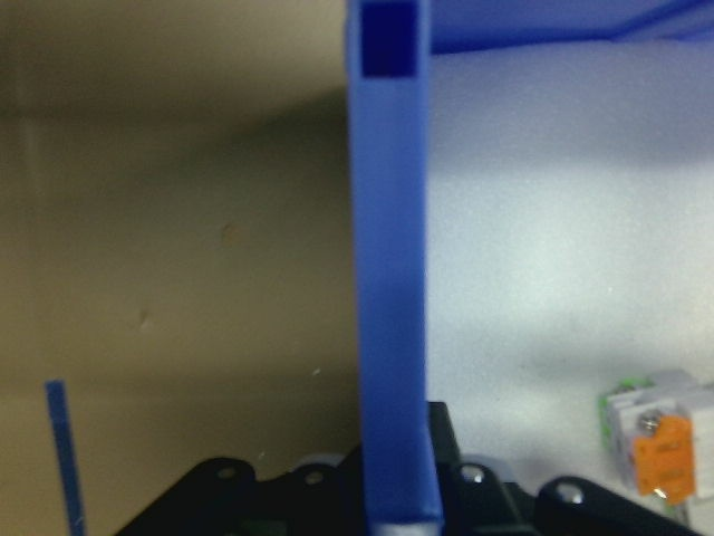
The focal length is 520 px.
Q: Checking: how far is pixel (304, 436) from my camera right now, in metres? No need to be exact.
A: about 0.23 m
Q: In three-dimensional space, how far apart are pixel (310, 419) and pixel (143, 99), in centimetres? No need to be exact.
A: about 15 cm
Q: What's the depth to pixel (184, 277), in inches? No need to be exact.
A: about 9 in
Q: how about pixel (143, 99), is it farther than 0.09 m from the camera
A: yes
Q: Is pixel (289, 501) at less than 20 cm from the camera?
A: yes
